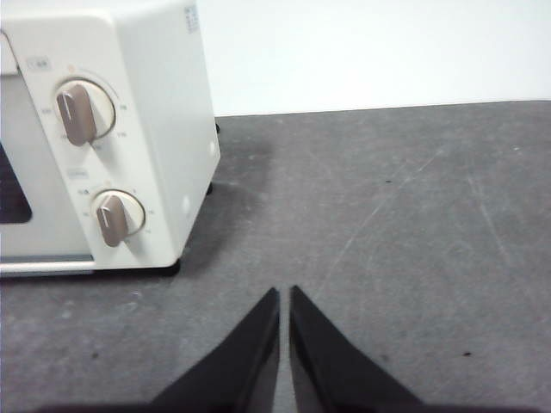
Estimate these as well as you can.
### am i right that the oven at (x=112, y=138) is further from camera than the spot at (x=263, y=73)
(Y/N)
N

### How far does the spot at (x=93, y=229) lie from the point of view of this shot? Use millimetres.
285 millimetres.

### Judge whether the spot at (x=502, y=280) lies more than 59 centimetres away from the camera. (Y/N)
N

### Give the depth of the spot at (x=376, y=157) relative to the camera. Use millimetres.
Close to 525 millimetres.

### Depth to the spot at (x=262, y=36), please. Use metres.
Looks like 0.660 metres.

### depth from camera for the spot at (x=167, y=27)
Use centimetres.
Estimated at 29.9 centimetres.

